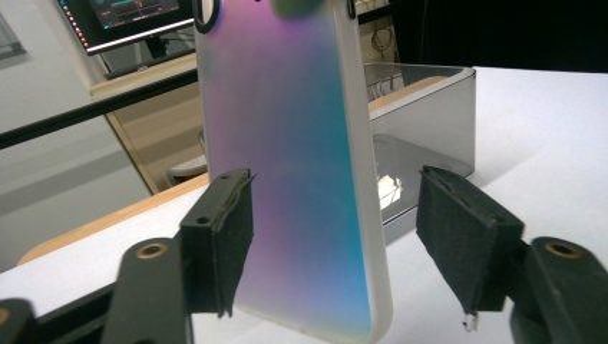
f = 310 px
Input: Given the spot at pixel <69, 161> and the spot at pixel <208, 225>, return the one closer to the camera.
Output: The spot at pixel <208, 225> is nearer.
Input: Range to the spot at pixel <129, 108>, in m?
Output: I'd estimate 1.27 m.
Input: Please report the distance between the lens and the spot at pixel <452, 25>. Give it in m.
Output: Maybe 1.33 m.
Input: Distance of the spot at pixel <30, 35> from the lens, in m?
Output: Estimated at 1.05 m.
